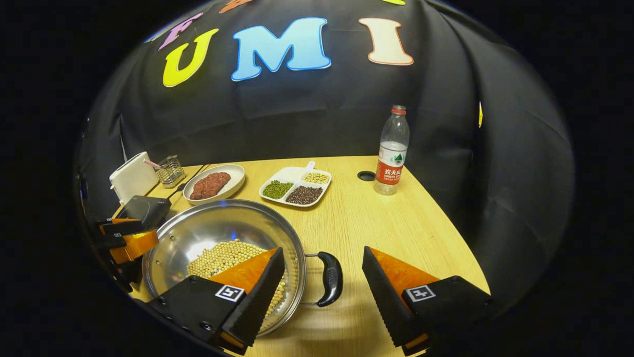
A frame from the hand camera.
Operator: What's the range from the camera to the spot at pixel [182, 171] in centimeters?
Robot: Approximately 51.3 centimetres
Operator: farther from camera: the spot at pixel [464, 153] than the divided bean tray at pixel [294, 186]? Yes or no?
Robot: Yes
Operator: farther from camera: the spot at pixel [277, 277] or the spot at pixel [279, 235]?
Robot: The spot at pixel [279, 235]
Operator: Given 90 centimetres, is the spot at pixel [247, 82] nearer the camera than that? Yes or no?
Robot: Yes
Operator: Say the depth of the spot at pixel [406, 134]. Give it in centimeters.
Robot: Approximately 30.7 centimetres
